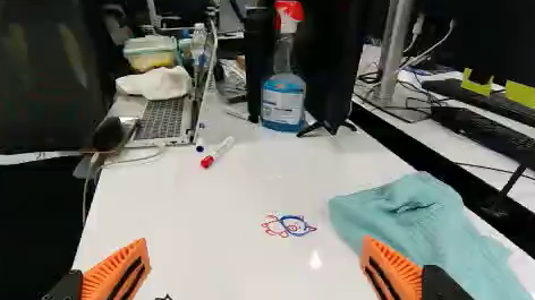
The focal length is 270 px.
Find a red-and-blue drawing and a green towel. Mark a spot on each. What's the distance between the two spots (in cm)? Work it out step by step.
Red-and-blue drawing: at (279, 225), depth ≈ 41.3 cm
Green towel: at (415, 213), depth ≈ 39.8 cm
Offset across the image ≈ 20.1 cm
Depth offset = 41.3 - 39.8 = 1.5 cm
Total distance = √(offset across the image² + depth offset²) = √(20.1² + 1.5²) = 20.2 cm
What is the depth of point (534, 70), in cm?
49.9
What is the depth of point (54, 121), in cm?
73.3
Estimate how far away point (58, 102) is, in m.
0.719
